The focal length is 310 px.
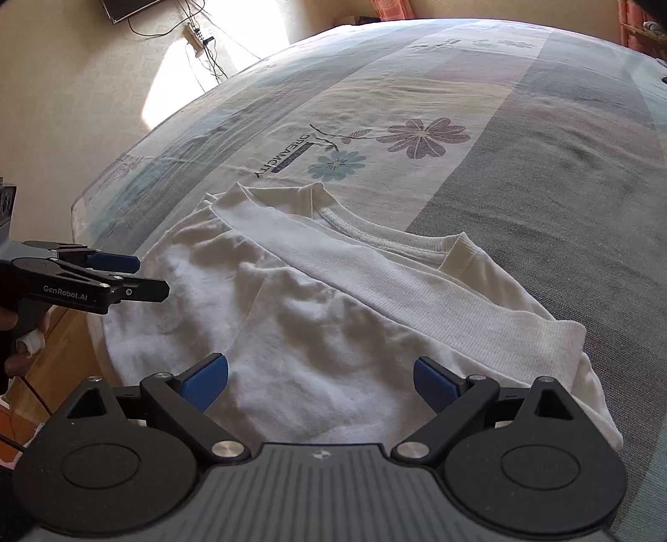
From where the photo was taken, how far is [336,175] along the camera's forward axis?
0.339 meters

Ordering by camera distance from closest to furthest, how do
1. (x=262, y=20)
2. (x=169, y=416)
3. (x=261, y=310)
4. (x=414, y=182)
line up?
(x=169, y=416) → (x=261, y=310) → (x=414, y=182) → (x=262, y=20)

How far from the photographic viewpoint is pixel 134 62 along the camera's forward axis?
3.918 feet

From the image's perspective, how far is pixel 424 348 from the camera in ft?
0.525

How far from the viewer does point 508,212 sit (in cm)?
22.5

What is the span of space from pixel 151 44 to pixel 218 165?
161.9 centimetres

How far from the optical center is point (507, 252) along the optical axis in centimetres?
20.3

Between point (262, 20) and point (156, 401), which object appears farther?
point (262, 20)

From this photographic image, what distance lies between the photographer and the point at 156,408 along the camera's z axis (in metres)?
0.069

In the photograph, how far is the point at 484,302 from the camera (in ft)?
0.572

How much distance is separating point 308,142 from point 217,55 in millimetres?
1791

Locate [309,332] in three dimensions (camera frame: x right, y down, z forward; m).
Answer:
(-0.016, 0.040, 0.201)

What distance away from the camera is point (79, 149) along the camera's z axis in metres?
1.173

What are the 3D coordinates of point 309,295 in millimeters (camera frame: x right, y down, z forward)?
(-17, 17, 216)

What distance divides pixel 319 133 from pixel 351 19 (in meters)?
2.412

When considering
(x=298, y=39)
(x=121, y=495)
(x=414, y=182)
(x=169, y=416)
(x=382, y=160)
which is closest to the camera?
(x=121, y=495)

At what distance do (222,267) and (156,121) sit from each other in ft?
5.730

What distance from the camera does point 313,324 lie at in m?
0.202

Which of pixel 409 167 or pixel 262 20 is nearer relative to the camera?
pixel 409 167

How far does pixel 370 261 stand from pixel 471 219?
9.5 centimetres

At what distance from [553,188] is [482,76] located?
32.7 cm

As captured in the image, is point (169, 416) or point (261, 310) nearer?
point (169, 416)

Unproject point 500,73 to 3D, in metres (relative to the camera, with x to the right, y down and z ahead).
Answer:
(0.296, -0.349, 0.410)
